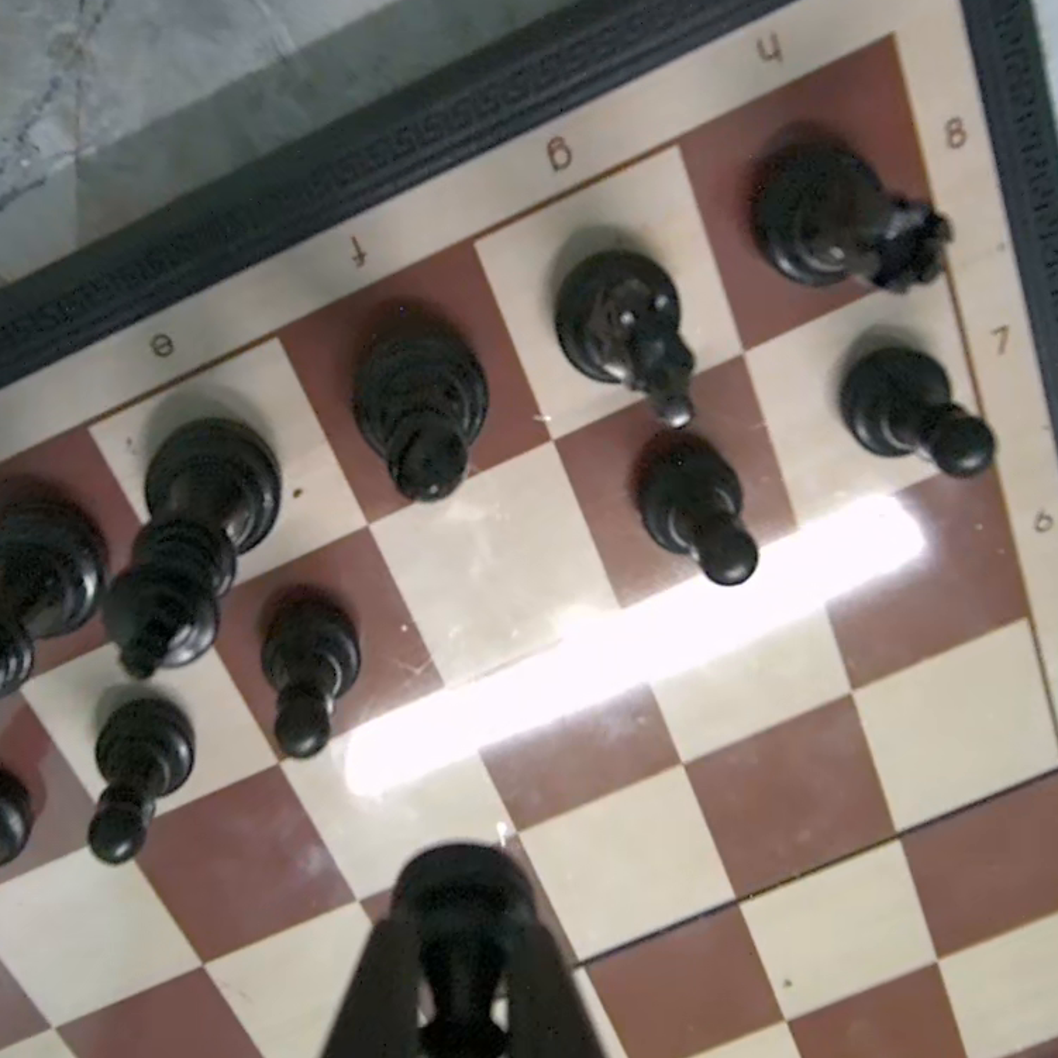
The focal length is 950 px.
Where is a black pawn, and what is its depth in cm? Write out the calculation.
Location: (905, 416)
Opposite edges: (842, 387), (989, 428)
Apparent size = √((989 − 842)² + (428 − 387)²) = 153 px
Actual size ≈ 2.2 cm
Depth = focal length × actual size / apparent size = 950 × 2.2 / 153 = 13.7 cm
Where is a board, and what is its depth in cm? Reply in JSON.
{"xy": [829, 792], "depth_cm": 16.9}
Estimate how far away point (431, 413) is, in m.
0.116
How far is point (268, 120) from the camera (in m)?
0.144
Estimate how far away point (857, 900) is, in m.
0.177
